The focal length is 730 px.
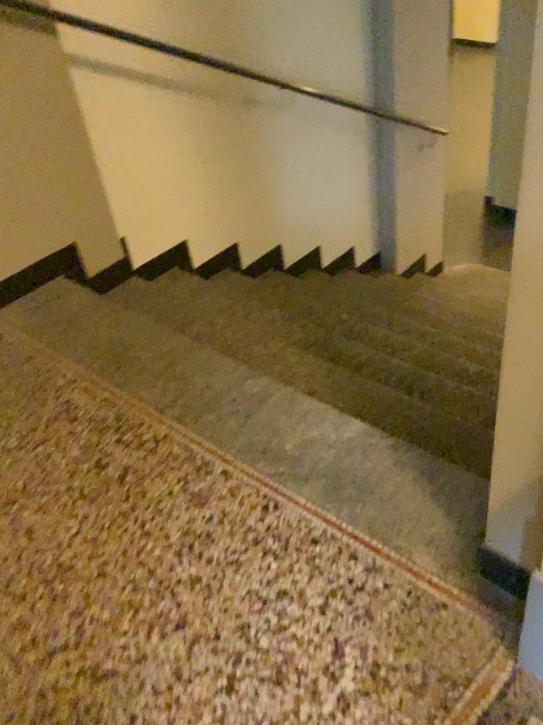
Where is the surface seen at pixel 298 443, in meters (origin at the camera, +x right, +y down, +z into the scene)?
(0.07, 0.21, 1.91)

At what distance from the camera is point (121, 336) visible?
240 centimetres

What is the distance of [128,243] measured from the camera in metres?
3.16

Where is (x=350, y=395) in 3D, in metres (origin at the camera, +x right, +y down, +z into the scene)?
(0.25, 0.10, 2.27)

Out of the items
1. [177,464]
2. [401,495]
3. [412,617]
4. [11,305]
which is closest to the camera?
[412,617]

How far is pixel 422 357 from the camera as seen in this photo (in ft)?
9.31

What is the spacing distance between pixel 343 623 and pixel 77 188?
6.22ft

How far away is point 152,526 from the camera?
5.77ft

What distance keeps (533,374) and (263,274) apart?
8.99 ft

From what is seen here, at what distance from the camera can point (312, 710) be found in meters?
1.36

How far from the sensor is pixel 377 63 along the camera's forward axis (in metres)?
3.94

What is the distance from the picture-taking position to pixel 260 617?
1527mm

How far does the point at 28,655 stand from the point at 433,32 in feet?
12.1

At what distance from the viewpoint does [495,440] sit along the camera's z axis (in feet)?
4.15

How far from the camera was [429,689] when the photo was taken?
135cm

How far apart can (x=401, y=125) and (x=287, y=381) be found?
2.39 meters

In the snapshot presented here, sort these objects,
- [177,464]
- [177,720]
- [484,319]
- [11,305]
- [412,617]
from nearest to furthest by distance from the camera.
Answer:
[177,720] < [412,617] < [177,464] < [11,305] < [484,319]

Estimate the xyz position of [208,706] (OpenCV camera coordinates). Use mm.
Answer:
(-120, 657, 1393)

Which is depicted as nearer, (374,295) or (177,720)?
(177,720)

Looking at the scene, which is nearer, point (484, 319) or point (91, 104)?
point (91, 104)

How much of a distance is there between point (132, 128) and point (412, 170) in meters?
2.01

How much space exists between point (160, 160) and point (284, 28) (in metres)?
0.92

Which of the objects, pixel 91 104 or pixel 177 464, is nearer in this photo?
pixel 177 464
